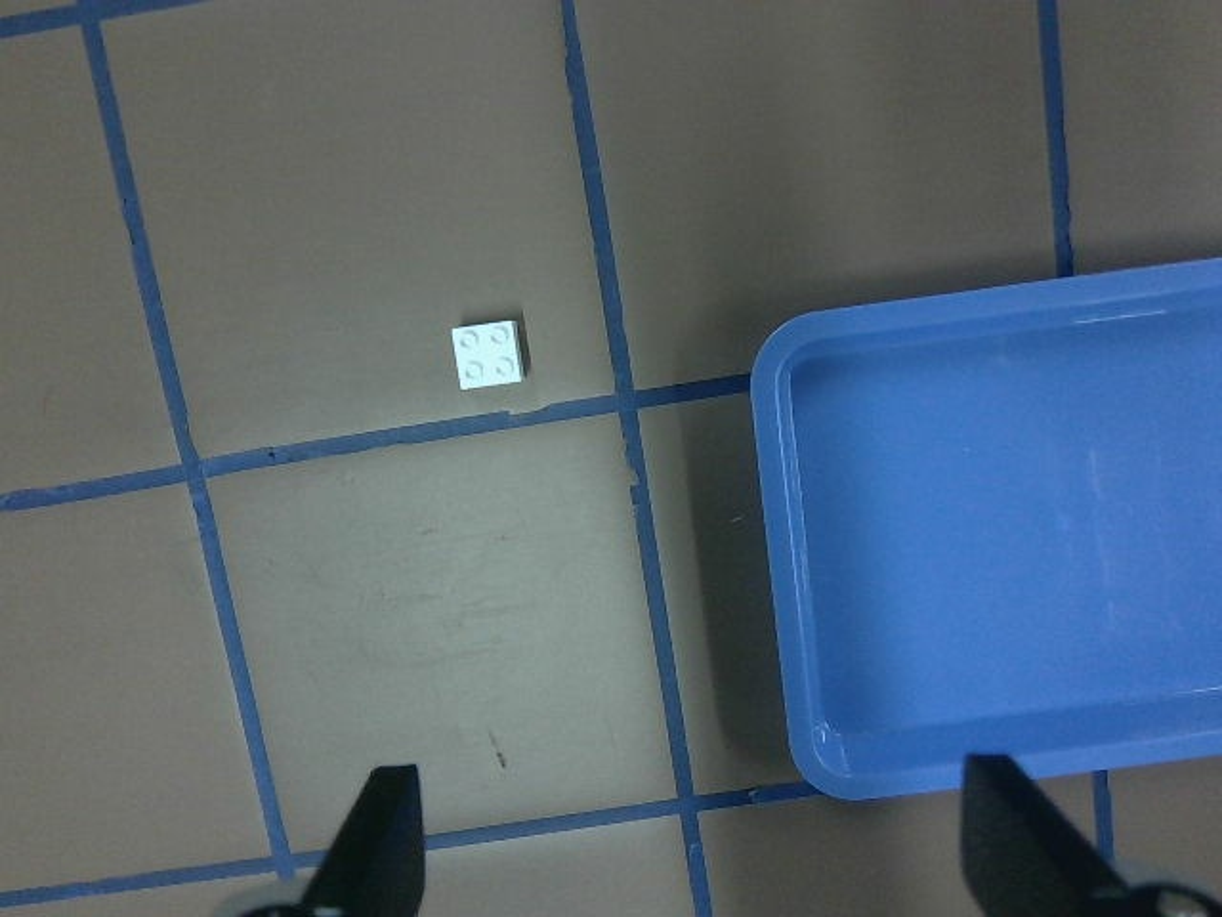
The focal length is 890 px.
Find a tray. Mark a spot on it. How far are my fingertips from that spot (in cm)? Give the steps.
Where the fingertips would meet: pixel (684, 779), depth: about 16.0 cm
Tray: pixel (990, 463), depth: about 48.4 cm
Forward = object depth - fingertip depth = 48.4 - 16.0 = 32.4 cm
Right of the fingertips: about 19.2 cm
Down from the fingertips: about -5.7 cm
Straight-line distance = sqrt(forward^2 + right^2 + down^2) = sqrt(32.4^2 + 19.2^2 + (-5.7)^2) = 38.1 cm
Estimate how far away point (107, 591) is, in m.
0.50
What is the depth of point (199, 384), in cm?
48.0
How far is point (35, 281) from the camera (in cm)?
47.1
